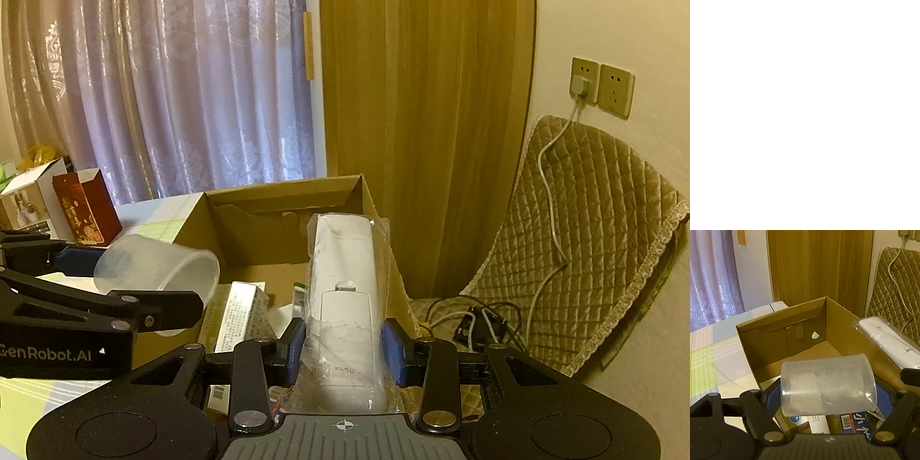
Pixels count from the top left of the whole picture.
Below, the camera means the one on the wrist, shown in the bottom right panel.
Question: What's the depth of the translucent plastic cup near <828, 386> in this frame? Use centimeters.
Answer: 12.9 cm, roughly.

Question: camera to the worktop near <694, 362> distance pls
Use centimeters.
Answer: 41.2 cm or so.

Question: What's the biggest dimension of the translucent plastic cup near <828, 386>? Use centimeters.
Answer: About 6.6 cm.

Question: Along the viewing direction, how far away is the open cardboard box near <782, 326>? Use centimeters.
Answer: The depth is 38.9 cm.

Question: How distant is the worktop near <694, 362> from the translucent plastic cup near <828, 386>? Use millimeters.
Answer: roughly 464 mm

